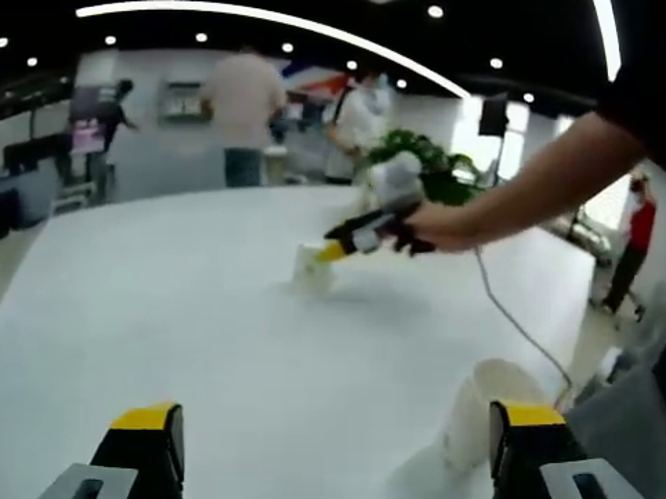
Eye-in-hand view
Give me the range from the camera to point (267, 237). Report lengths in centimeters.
68.9 cm.

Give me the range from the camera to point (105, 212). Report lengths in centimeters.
75.1 cm.

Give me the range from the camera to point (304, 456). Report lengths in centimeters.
21.7 cm.

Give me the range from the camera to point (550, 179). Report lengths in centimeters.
25.6 cm.

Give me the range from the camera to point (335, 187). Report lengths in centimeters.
139.8 cm.

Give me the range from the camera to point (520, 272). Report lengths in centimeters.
74.4 cm.

